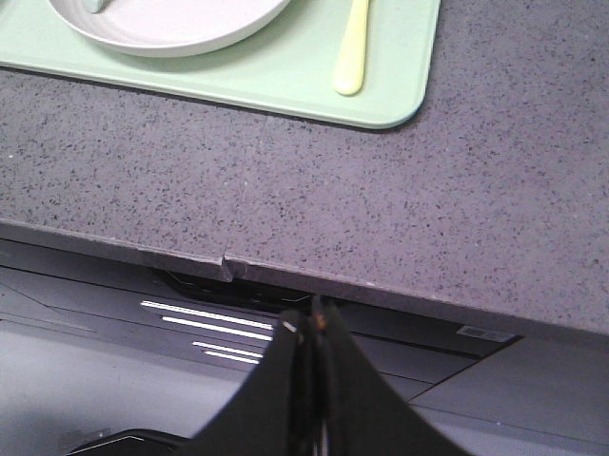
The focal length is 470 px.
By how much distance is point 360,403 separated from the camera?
0.07m

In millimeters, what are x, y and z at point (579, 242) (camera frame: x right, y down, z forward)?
(176, 16, 300)

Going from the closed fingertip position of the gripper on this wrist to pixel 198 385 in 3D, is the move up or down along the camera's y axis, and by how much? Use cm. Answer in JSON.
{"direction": "down", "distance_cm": 37.5}

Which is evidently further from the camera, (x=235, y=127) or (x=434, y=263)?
(x=235, y=127)

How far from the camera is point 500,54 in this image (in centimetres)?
37.1

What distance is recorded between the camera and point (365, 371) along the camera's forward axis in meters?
0.08

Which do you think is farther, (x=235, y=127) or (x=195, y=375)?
(x=195, y=375)

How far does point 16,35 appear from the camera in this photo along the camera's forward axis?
1.304ft

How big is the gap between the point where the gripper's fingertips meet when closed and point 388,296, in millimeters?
189

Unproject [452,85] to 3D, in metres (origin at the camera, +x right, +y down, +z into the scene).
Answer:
(0.115, -0.100, 0.359)

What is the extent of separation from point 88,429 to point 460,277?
3.672 feet

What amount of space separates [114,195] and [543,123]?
0.31 meters

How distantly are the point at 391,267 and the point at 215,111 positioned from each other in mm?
178

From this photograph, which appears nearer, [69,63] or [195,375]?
[69,63]

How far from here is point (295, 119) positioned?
13.91 inches

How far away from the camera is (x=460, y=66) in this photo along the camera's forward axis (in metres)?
0.37

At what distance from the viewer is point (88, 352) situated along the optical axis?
3.884 ft

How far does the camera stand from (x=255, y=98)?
36.0 cm

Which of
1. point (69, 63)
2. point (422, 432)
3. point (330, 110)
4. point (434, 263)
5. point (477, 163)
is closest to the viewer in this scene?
point (422, 432)

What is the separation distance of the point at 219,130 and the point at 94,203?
4.02 inches

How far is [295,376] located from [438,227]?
24.4cm

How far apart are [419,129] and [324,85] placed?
3.19 inches

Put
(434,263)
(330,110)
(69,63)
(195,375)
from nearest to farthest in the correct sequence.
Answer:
(434,263)
(330,110)
(69,63)
(195,375)

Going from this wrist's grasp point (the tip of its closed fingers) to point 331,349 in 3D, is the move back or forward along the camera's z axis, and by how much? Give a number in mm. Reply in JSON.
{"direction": "back", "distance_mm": 26}

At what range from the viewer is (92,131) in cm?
35.6

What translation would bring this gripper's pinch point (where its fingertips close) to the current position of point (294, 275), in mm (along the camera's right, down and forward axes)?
(-8, 7, 189)

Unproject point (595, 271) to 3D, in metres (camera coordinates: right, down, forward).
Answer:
(0.181, 0.033, 0.291)
